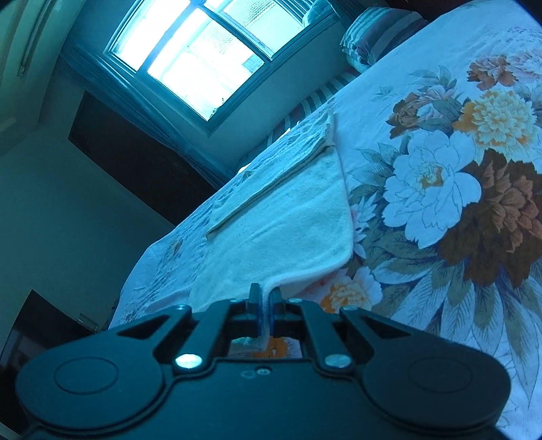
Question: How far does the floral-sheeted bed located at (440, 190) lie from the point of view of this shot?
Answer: It's roughly 20.4 cm from the lens.

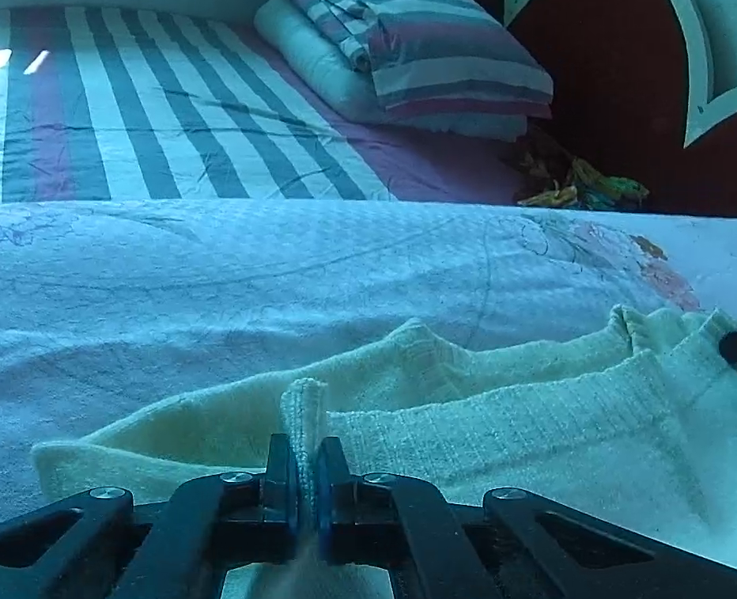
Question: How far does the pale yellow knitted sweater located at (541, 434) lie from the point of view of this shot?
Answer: It's roughly 19.7 cm from the lens.

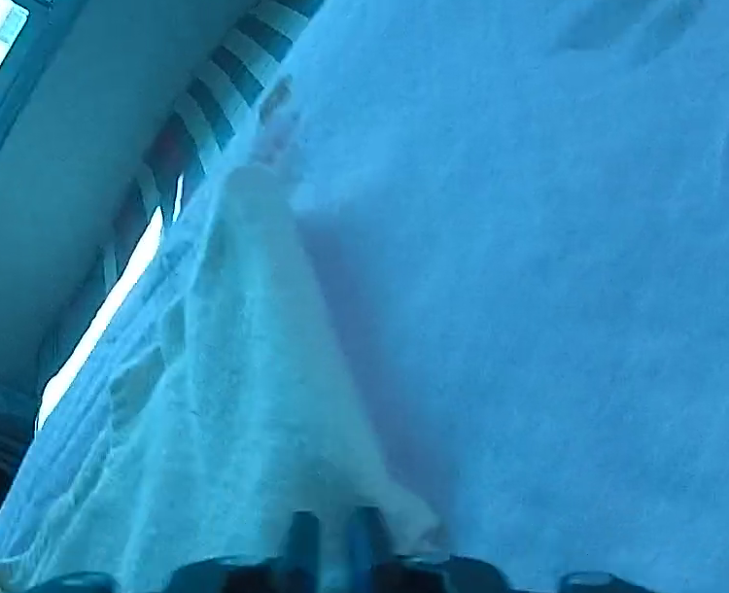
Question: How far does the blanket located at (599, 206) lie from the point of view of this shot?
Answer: It's roughly 15.0 cm from the lens.

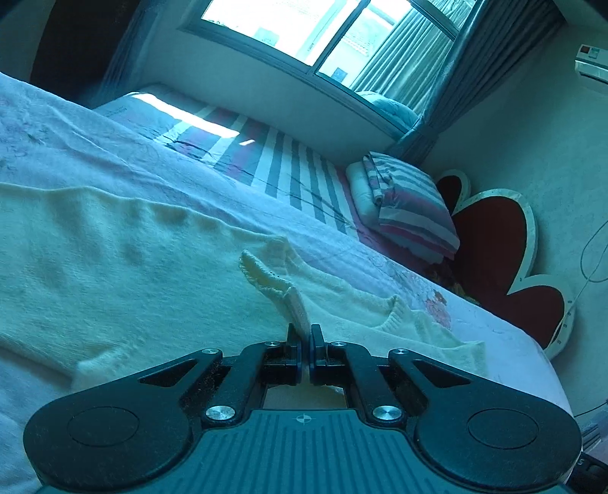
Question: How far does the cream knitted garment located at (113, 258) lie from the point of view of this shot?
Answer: It's roughly 15.6 cm from the lens.

